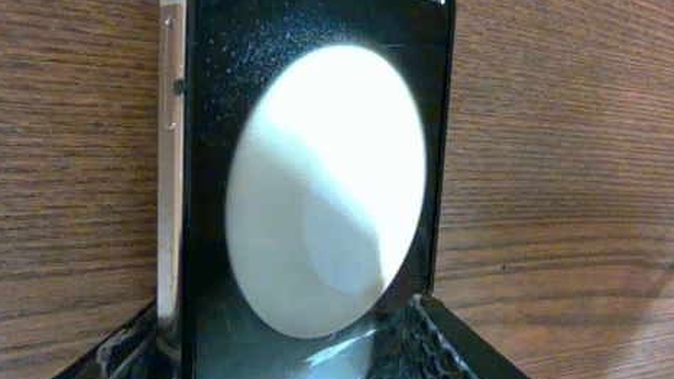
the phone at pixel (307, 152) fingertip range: 3 cm
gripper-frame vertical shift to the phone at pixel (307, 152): up 3 cm
